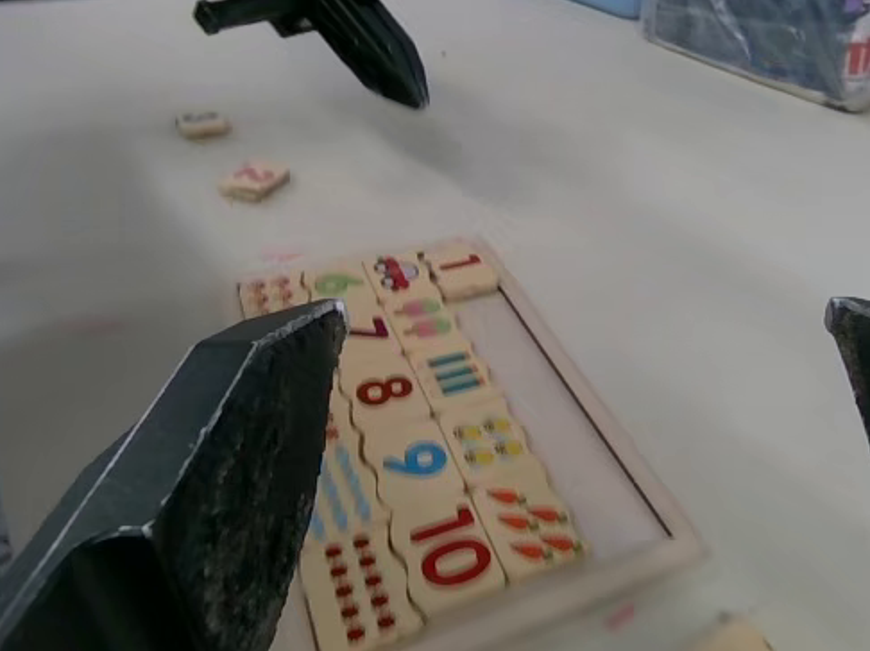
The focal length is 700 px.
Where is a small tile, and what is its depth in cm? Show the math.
Location: (441, 542)
Edge pixels: (426, 502), (464, 603)
Apparent size = √((464 - 426)² + (603 - 502)²) = 108 px
True size ≈ 3.5 cm
Distance = focal length · true size / apparent size = 700 · 3.5 / 108 = 22.7 cm
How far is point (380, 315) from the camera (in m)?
0.302
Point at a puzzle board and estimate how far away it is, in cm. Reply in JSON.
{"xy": [489, 505], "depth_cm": 22.9}
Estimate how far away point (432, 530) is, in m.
0.220
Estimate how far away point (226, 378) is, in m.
0.070
